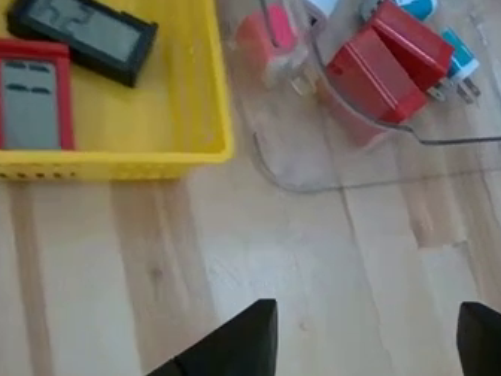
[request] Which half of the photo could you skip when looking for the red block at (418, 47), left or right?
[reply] Left.
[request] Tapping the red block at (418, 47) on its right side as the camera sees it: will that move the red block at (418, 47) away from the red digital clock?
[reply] No.
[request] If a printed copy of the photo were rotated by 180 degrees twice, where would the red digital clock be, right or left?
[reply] Left.
